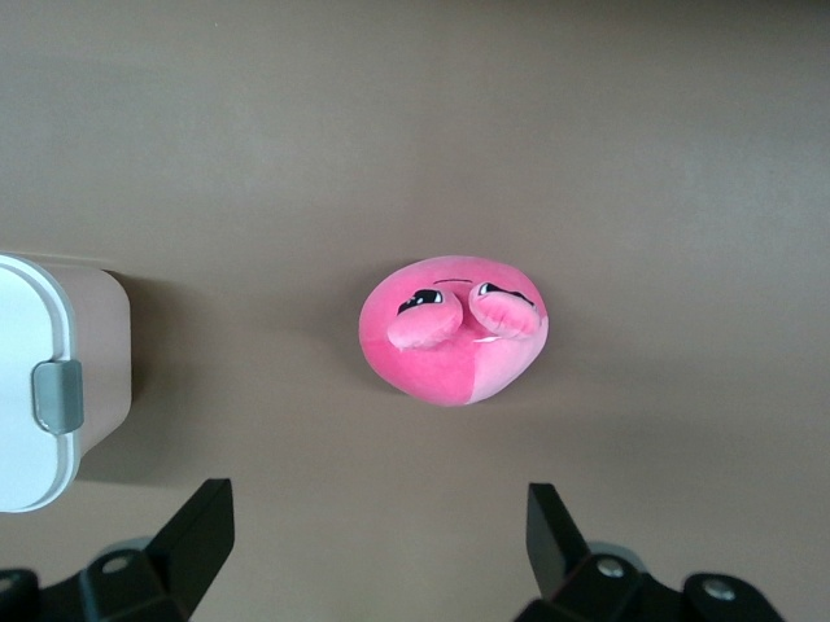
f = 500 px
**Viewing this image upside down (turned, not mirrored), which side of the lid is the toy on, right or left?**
Left

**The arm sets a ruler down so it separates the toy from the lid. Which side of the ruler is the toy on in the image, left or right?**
Right

